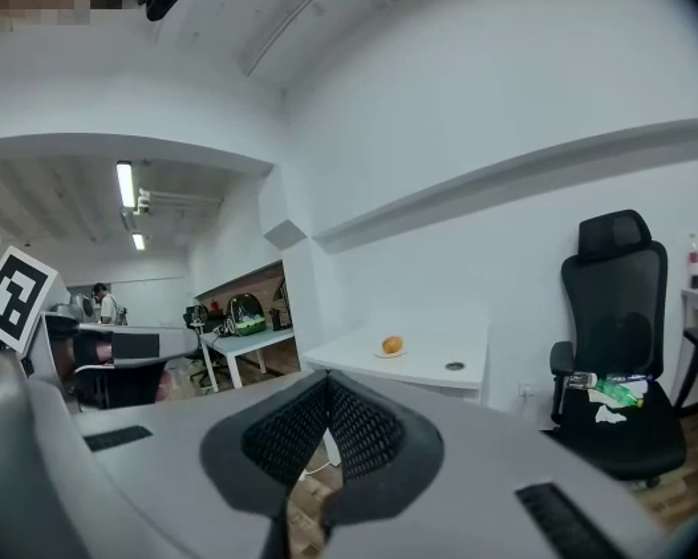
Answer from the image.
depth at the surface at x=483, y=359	59.1 cm.
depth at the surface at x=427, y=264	110.2 cm.
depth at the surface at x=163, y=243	424.5 cm.
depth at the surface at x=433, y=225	105.4 cm.
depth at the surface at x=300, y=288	155.5 cm.
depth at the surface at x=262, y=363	253.0 cm.
